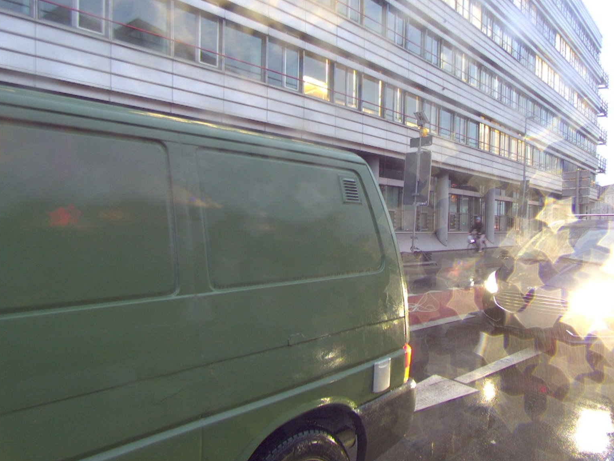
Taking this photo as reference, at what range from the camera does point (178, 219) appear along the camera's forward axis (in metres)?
1.27

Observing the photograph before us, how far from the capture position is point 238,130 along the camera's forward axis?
5.36 feet

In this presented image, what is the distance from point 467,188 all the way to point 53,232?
25.5 m

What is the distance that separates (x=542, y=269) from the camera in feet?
17.0

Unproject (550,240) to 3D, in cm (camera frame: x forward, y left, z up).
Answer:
(693, -440, -18)

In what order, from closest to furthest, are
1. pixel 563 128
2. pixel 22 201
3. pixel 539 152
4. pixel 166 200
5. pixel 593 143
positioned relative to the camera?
pixel 22 201
pixel 166 200
pixel 539 152
pixel 563 128
pixel 593 143

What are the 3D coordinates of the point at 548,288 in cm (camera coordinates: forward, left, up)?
(474, -298, -69)

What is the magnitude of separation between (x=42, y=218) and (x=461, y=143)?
2200 cm

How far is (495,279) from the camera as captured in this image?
5.54m

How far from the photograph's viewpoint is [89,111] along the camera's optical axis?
4.27 feet

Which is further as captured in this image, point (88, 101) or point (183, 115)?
point (183, 115)

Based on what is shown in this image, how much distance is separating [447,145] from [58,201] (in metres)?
20.6

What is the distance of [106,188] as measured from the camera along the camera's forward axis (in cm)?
120

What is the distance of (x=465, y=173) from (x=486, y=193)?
350 centimetres

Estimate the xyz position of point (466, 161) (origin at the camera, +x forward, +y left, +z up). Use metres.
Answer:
(21.12, -8.72, 3.61)

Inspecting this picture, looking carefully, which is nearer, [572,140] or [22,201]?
[22,201]

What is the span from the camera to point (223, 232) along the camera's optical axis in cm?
152

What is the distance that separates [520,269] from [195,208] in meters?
5.12

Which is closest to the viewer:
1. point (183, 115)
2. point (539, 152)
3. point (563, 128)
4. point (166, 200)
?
point (166, 200)

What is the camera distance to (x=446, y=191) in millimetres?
20851

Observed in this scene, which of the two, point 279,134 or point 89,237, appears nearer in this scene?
point 89,237

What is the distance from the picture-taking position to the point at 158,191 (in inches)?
50.0

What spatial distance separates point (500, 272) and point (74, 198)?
5608 millimetres
